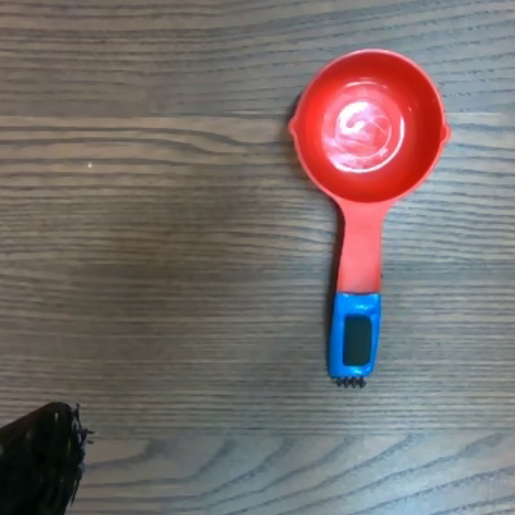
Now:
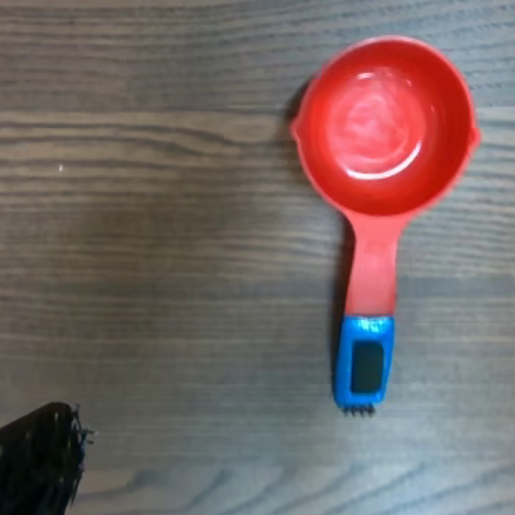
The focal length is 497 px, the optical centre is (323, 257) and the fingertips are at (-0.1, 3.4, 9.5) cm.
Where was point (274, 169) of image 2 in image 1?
[275, 166]
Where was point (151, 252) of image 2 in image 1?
[166, 238]
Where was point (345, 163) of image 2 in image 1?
[336, 159]
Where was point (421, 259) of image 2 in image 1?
[405, 246]
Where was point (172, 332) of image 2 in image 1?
[184, 311]
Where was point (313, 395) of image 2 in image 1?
[309, 369]
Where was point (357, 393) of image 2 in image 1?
[348, 366]
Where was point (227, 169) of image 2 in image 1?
[234, 166]
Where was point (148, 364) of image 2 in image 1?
[161, 341]
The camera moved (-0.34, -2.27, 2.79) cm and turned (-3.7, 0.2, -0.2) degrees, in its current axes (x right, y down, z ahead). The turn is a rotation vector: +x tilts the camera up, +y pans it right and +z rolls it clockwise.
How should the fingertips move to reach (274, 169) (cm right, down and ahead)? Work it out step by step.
In image 1: (275, 166)
Lens distortion: small
Corrected for the turn = (275, 166) rotated by (3.7, -0.2, 0.2) degrees = (273, 132)
Shift in y = 132 − 169 = -37 px
Pixels from centre = 132 − 257 = -125 px
Depth = (focal length × move down − pixels from centre × move ahead) / shift = (497 × (-2.27) − (-125) × 2.79) / (-37) = (-1128.19 − (-348.75)) / (-37) = -779.44 / (-37) = 21.1 cm
Right of the camera = (x − centre x) × depth / focal length = (274 − 323) × 21.1 / 497 = -2.1 cm
Down from the camera = (y − centre y) × depth / focal length = (169 − 257) × 21.1 / 497 = -3.7 cm
From the fingertips = (right, down, depth) − fingertips = (-2.1, -3.7, 21.1) − (-0.1, 3.4, 9.5) = (-2.0, -7.1, 11.6) cm
Between the fingers? no
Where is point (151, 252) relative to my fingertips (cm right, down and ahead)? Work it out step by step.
In image 1: (166, 238)
Lens distortion: small
Corrected for the turn = (166, 238) rotated by (3.7, -0.2, 0.2) degrees = (163, 205)
Shift in y = 205 − 252 = -47 px
Pixels from centre = 205 − 257 = -52 px
Depth = (focal length × move down − pixels from centre × move ahead) / shift = (497 × (-2.27) − (-52) × 2.79) / (-47) = (-1128.19 − (-145.08)) / (-47) = -983.11 / (-47) = 20.9 cm
Right of the camera = (x − centre x) × depth / focal length = (151 − 323) × 20.9 / 497 = -7.2 cm
Down from the camera = (y − centre y) × depth / focal length = (252 − 257) × 20.9 / 497 = -0.2 cm
From the fingertips = (right, down, depth) − fingertips = (-7.2, -0.2, 20.9) − (-0.1, 3.4, 9.5) = (-7.1, -3.6, 11.4) cm
Between the fingers? no
